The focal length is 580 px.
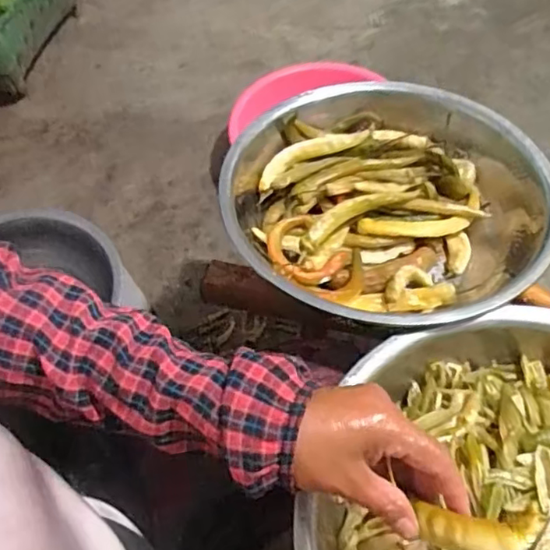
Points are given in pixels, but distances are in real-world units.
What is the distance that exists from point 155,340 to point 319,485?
13.8 centimetres

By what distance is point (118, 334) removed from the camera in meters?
0.37

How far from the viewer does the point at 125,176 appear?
47.27 inches

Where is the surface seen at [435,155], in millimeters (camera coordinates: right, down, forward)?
(190, -142, 690)

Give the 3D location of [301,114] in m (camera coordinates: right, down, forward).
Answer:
(0.032, -0.194, 0.694)

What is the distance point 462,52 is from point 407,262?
1.05 meters

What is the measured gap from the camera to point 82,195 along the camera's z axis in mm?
1203

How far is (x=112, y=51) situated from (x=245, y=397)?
4.527 feet

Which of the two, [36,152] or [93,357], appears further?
[36,152]

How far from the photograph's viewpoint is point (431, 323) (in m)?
0.51

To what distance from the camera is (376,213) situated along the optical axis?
0.67m

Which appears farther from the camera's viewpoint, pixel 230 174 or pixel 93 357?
pixel 230 174

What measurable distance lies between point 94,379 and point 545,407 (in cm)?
35.6

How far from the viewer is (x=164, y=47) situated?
145.8 cm

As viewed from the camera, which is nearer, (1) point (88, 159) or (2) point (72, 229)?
(2) point (72, 229)

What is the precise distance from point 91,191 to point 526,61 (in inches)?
43.02

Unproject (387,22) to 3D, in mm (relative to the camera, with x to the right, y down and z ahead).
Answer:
(298, -669, 1524)

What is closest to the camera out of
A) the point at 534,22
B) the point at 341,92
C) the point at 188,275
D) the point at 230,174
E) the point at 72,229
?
the point at 230,174

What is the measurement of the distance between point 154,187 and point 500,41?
3.180 feet

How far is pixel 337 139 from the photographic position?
703mm

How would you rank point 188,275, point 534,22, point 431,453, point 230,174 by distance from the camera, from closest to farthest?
point 431,453 → point 230,174 → point 188,275 → point 534,22

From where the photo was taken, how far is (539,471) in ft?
1.45

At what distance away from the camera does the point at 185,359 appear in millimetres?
375
